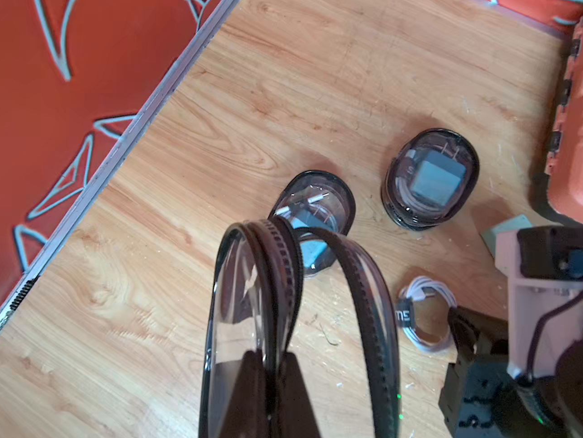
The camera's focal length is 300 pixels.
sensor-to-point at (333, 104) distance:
0.337 m.
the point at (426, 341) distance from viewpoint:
0.293 m.
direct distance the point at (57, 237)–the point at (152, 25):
0.254 m.
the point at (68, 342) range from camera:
0.307 m.
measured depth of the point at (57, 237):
0.340 m.
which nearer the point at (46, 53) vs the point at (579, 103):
The point at (46, 53).
